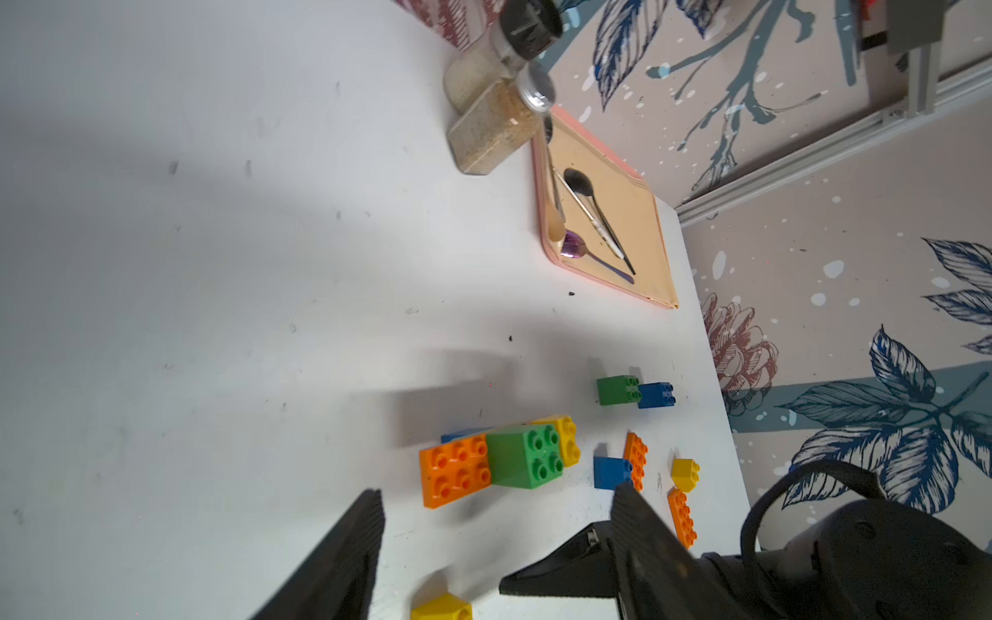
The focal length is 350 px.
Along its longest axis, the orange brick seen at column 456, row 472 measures 0.047m.
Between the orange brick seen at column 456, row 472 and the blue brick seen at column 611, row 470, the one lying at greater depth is the blue brick.
